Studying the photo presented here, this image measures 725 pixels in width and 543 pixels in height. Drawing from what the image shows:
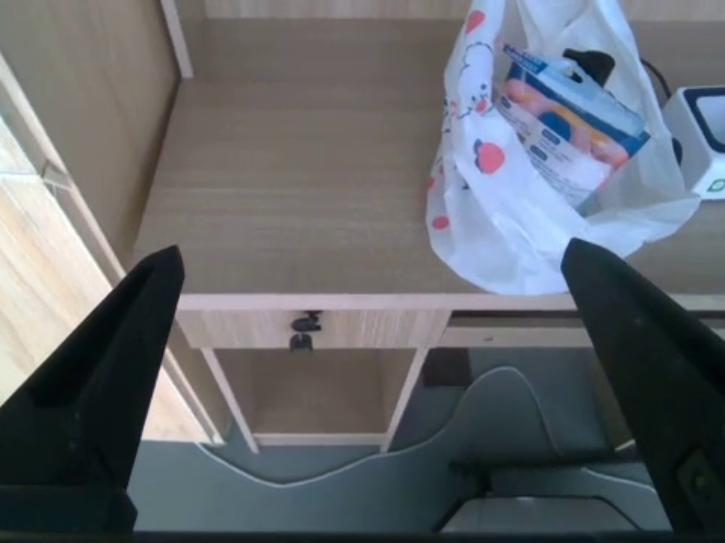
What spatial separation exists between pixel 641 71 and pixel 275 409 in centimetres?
81.7

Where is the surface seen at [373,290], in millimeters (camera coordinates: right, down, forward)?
(9, 19, 474)

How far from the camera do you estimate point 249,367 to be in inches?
39.42

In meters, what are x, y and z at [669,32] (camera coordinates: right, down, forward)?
(0.446, -0.350, 0.781)

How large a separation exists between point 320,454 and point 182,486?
0.976 ft

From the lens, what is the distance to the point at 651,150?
54.8 centimetres

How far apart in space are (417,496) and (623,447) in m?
0.471

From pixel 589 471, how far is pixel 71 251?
1.093 meters

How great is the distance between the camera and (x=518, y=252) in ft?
1.416

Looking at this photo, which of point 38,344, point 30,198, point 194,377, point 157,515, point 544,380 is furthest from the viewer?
point 544,380

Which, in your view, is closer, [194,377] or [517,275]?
[517,275]

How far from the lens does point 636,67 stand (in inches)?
20.99

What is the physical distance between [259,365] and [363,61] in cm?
65.1

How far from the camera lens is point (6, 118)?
34.2 cm

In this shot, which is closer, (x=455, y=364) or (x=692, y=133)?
(x=692, y=133)

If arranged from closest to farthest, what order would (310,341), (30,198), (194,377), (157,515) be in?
(30,198), (310,341), (194,377), (157,515)

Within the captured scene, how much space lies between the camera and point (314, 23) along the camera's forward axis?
0.733 metres

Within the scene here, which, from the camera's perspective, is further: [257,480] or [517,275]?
[257,480]

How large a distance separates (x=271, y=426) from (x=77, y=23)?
0.780m

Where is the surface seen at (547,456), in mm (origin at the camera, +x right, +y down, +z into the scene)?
(396, 402, 1116)

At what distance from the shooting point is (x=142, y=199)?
0.555 meters

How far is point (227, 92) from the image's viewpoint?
2.071 feet

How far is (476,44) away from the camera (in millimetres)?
448
